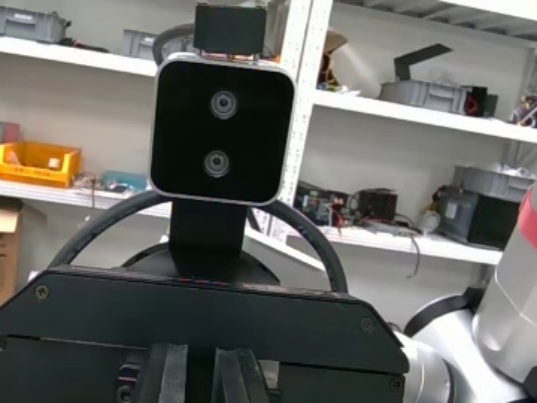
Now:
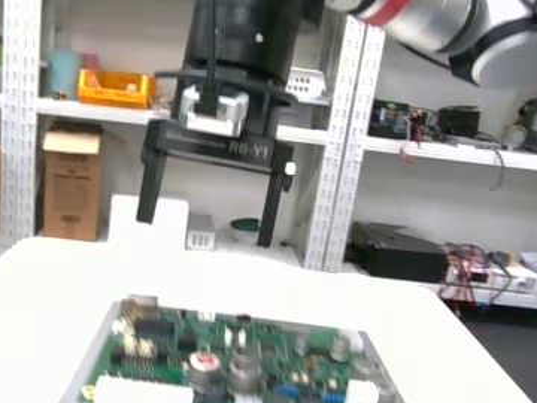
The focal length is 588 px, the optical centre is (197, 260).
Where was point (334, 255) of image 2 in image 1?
hidden
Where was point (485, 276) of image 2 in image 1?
hidden
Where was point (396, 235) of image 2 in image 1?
hidden
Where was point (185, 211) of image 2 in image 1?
hidden
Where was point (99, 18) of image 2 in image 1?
[22, 89]
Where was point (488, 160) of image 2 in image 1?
[405, 247]
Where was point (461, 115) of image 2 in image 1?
[380, 198]
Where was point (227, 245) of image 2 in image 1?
hidden
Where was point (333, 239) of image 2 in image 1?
hidden
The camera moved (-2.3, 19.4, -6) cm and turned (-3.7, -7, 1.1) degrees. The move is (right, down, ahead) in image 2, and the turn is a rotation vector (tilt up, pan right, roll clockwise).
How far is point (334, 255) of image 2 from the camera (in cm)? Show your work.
Match in image 1: hidden, so can't triangulate
Depth: about 264.8 cm
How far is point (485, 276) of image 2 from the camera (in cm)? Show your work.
Match in image 1: hidden, so can't triangulate
Depth: about 263.1 cm
